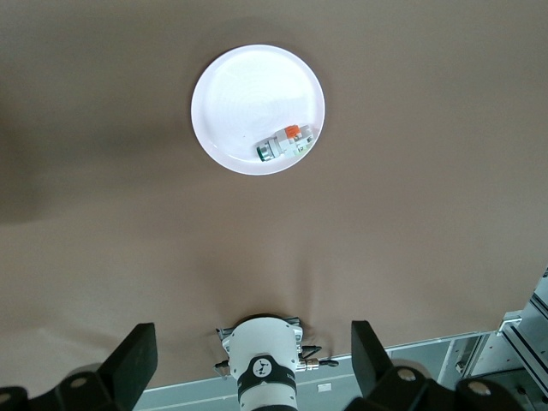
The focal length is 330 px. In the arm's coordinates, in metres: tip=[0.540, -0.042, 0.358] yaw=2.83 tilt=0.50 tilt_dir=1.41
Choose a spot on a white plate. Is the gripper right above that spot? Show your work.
White plate: at (258, 90)
Going straight down, the gripper lands at: (243, 102)
Offset right in the image: about 0.021 m
Offset up in the image: about 0.015 m
Image right, in the arm's axes = (cos(yaw), sin(yaw)) = (cos(2.83), sin(2.83)) = (-0.952, 0.307)
Image up, in the arm's axes = (-sin(yaw), cos(yaw)) = (-0.307, -0.952)
Move = offset right * image right + offset up * image up = 0.021 * (-0.952, 0.307) + 0.015 * (-0.307, -0.952) = (-0.025, -0.008) m
New position = tip + move = (0.540, -0.042) + (-0.025, -0.008) = (0.515, -0.050) m
Distance to move = sqrt((-0.025)^2 + (-0.008)^2) = 0.026 m
Lined up (within 0.02 m)? 0.026 >= 0.02, so no
